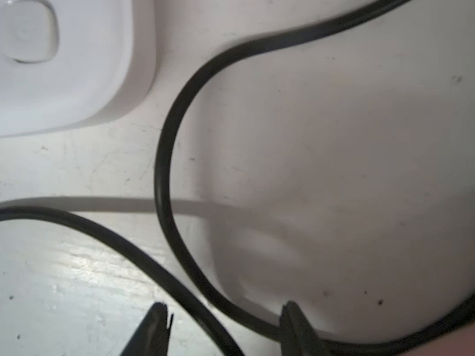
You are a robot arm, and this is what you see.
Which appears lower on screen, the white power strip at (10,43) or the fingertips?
The fingertips.
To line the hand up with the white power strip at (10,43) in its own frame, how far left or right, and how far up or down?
61 millimetres to the left, 75 millimetres up.
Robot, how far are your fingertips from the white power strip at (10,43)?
100 millimetres.
